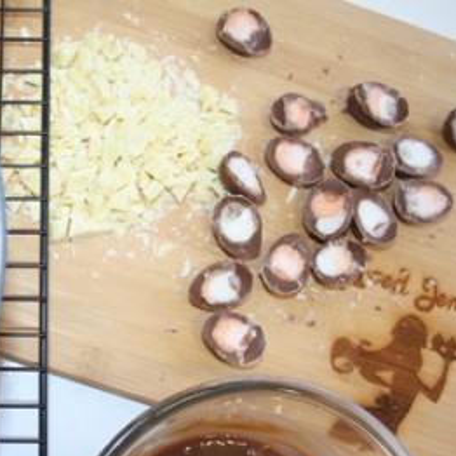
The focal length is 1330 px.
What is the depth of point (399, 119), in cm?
62.7
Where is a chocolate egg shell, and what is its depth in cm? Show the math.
Pixel: (221, 286)
Opposite edges: (188, 300), (251, 274)
Apparent size = √((251 − 188)² + (300 − 274)²) = 68 px
True size ≈ 3.1 cm
Depth = focal length × true size / apparent size = 1330 × 3.1 / 68 = 60.6 cm
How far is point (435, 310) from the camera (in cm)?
63.0
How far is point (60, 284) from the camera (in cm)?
60.9
